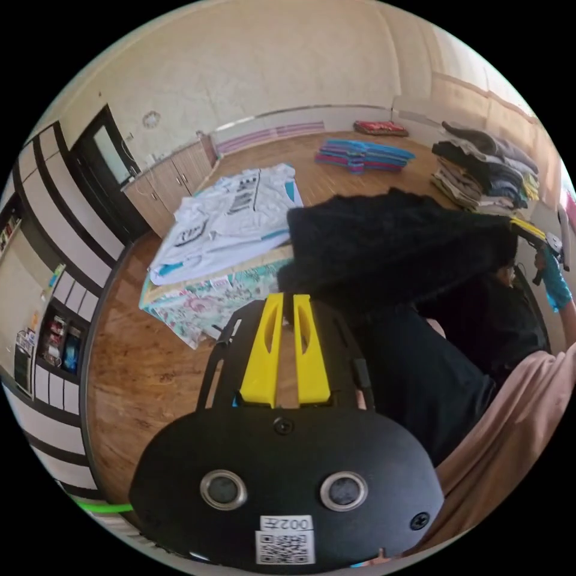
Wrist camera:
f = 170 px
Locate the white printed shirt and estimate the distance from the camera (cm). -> column 231, row 219, 51.9cm
